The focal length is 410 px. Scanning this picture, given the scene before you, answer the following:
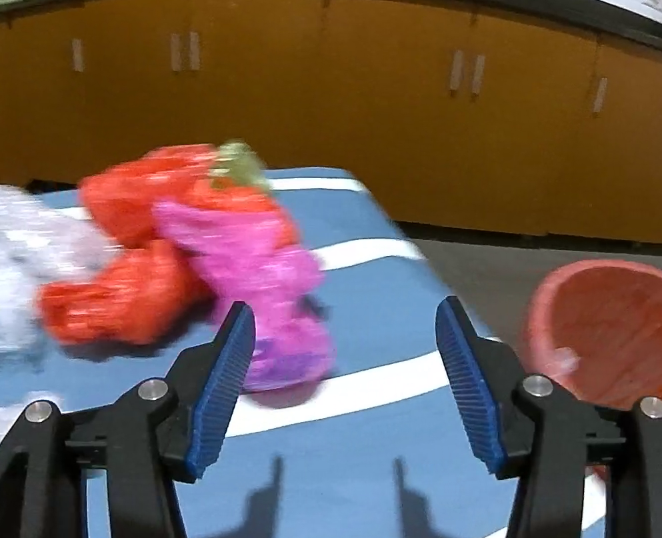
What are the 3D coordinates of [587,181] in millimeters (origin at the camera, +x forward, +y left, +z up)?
(1068, -788, 243)

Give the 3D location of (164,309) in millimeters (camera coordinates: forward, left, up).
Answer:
(249, 106, -29)

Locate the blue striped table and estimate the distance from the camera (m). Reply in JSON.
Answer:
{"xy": [322, 471], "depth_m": 0.203}

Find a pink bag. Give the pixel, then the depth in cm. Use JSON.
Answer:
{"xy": [275, 298], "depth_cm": 23.0}

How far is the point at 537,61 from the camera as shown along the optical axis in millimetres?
876

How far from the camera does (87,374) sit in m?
0.233

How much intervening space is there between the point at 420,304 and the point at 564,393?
240 millimetres

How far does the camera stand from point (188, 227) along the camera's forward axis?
0.236 metres

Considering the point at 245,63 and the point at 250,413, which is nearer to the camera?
the point at 250,413

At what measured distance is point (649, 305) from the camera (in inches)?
14.40

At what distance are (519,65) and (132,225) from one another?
1020 mm

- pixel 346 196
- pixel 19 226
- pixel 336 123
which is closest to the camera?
pixel 19 226

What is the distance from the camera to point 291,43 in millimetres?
931

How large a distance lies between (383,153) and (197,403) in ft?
3.571

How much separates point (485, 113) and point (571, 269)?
77.8 cm

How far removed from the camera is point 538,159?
3.432 feet

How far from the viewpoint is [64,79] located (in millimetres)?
1026

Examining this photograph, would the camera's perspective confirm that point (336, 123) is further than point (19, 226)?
Yes

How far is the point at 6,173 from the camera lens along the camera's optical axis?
3.665ft
